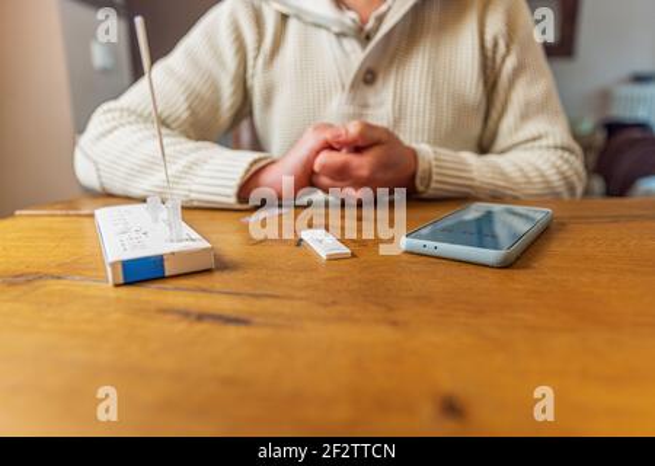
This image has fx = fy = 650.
Query: Please work out how wide the long nasal swab is.
Result: 2 mm
Query: Next: overall length of the long nasal swab.
Result: 131 mm
Query: the depth at the white test kit box?
Result: 452 mm
